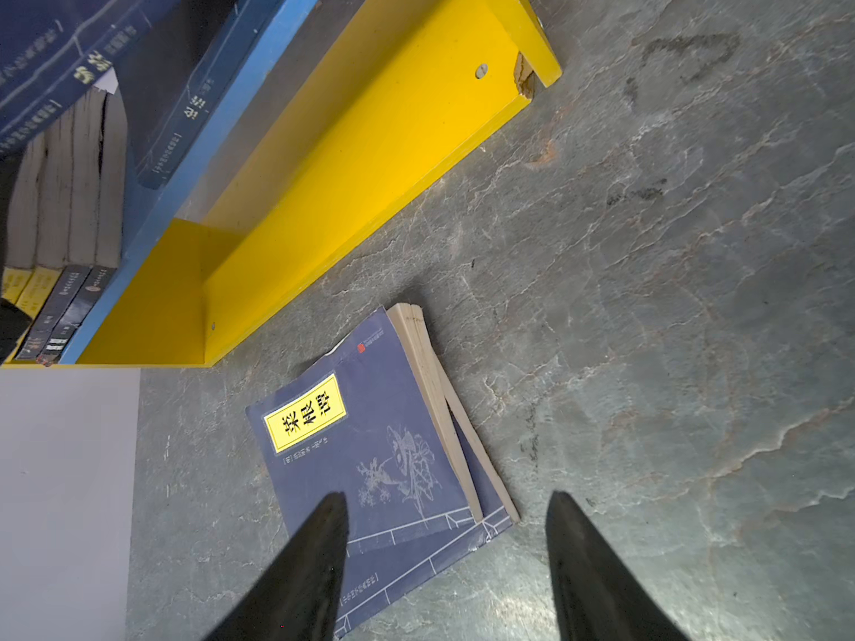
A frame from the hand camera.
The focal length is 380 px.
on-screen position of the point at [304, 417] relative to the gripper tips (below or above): above
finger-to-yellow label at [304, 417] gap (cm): 24.6
